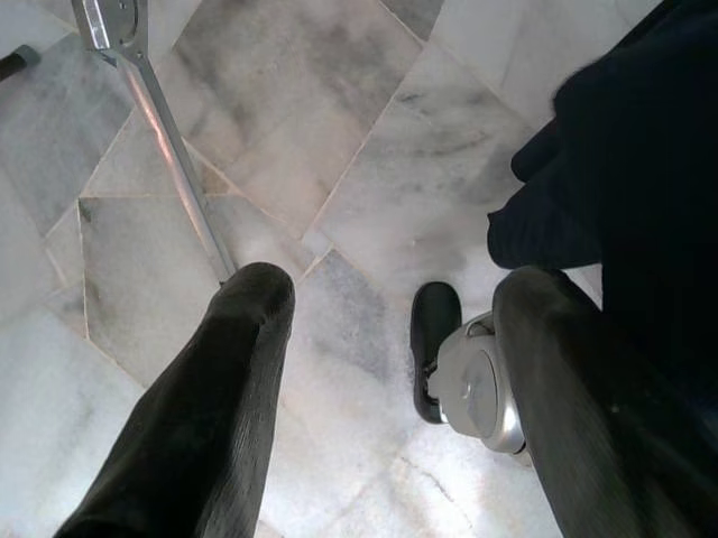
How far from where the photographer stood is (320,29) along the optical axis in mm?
624

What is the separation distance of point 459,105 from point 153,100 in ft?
1.34

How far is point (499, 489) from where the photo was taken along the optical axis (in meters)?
0.61

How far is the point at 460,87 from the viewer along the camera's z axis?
0.62m

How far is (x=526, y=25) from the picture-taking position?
621 millimetres

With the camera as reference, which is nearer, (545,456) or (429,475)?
(545,456)

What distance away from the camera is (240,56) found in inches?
24.67

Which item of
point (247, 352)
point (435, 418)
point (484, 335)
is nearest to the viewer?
point (247, 352)

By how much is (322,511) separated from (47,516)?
391 millimetres

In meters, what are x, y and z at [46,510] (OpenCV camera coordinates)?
(-0.442, 0.336, 0.635)

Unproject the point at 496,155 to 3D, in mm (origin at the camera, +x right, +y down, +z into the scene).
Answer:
(189, -162, 618)

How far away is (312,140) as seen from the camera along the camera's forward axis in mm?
623

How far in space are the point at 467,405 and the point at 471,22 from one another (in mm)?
547

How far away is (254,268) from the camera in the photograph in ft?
0.32

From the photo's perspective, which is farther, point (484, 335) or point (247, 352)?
point (484, 335)

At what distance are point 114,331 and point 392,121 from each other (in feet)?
1.59

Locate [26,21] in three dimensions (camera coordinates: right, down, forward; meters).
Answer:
(-0.469, -0.355, 0.630)

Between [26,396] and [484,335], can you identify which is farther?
[26,396]

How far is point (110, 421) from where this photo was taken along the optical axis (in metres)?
0.63

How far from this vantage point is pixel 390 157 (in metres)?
0.62

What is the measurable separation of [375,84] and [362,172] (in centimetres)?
12.4

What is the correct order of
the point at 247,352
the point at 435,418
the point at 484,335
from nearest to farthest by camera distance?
the point at 247,352, the point at 484,335, the point at 435,418

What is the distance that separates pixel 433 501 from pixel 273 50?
0.66 meters
